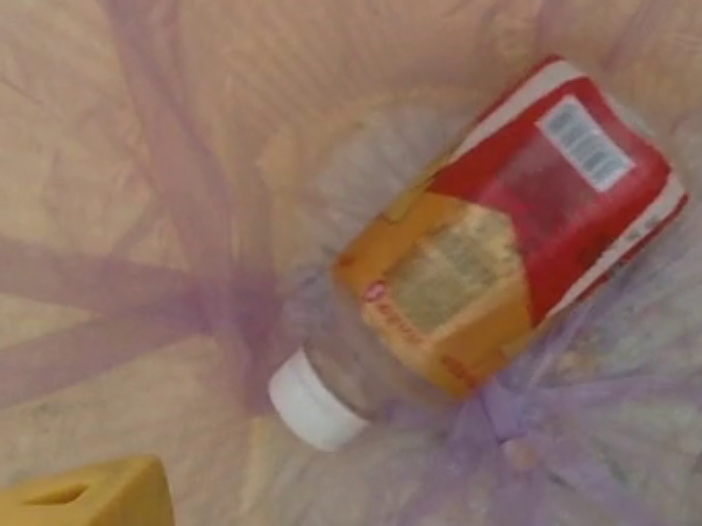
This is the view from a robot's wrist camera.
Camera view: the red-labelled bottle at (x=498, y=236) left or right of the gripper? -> right
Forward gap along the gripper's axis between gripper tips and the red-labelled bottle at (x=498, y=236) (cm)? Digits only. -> 11.9
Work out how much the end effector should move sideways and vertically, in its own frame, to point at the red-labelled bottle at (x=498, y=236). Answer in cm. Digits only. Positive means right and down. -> (1.3, 3.3)
